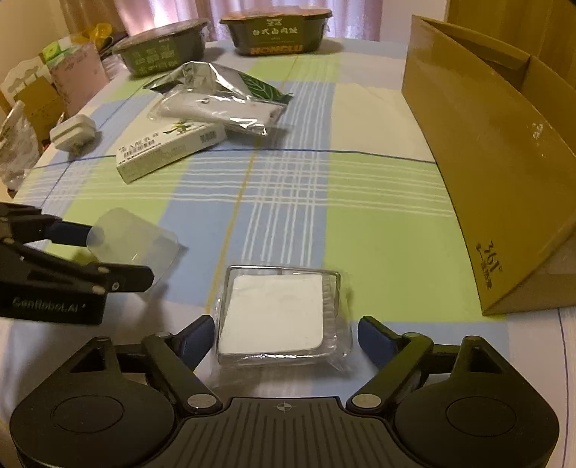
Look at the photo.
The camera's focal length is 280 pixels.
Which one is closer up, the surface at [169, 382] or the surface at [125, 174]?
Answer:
the surface at [169, 382]
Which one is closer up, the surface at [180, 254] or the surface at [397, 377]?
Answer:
the surface at [397, 377]
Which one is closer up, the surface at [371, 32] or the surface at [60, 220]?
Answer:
the surface at [60, 220]
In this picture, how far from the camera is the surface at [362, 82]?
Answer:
around 375 millimetres
